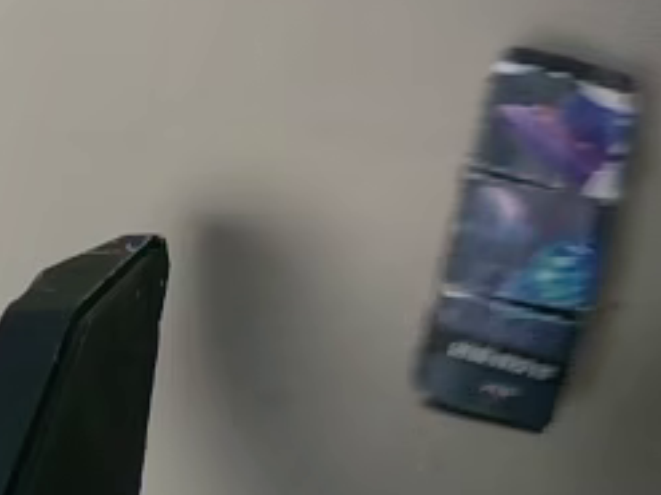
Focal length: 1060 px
1. At what distance from the camera does the small dark block appear (cm)?
roughly 11.6 cm
2. What does the small dark block measure across (cm)?
roughly 1.8 cm
3. How long is the small dark block from one end to the other (cm)?
roughly 4.2 cm
